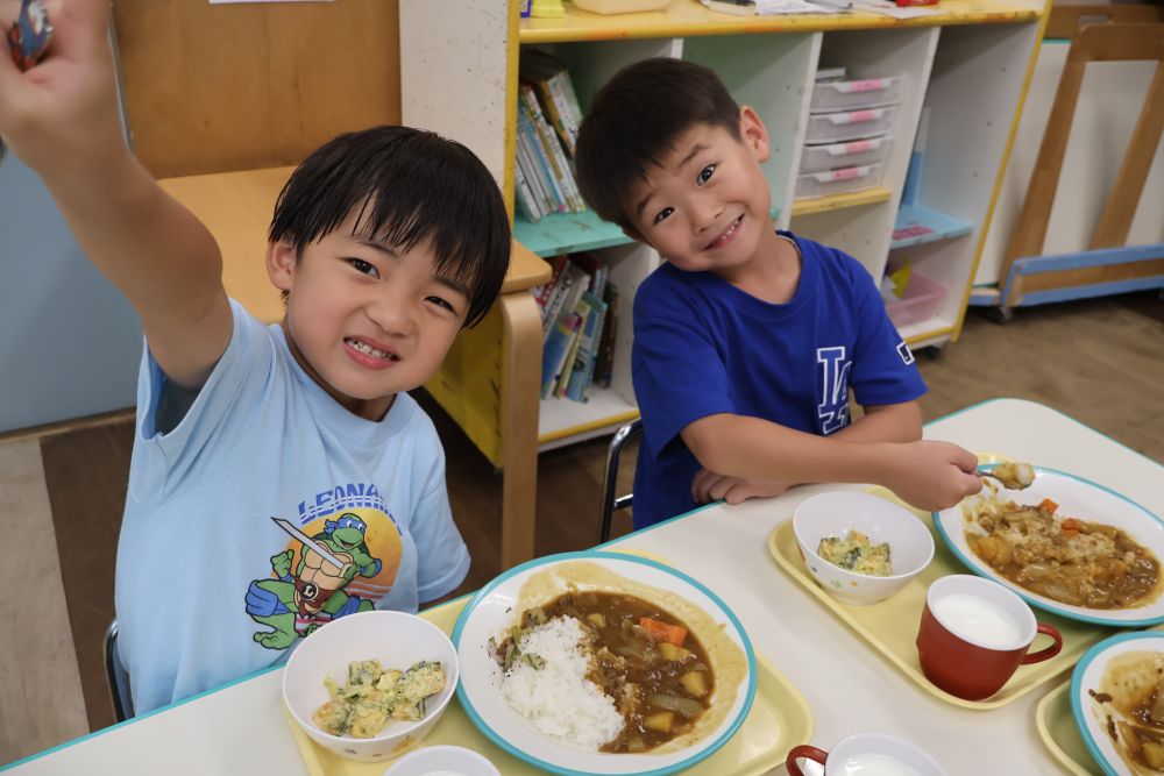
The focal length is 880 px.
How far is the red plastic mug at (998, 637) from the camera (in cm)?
83.8
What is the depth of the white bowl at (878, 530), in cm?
102.9
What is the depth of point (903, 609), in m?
0.93
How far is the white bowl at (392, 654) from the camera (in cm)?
77.7
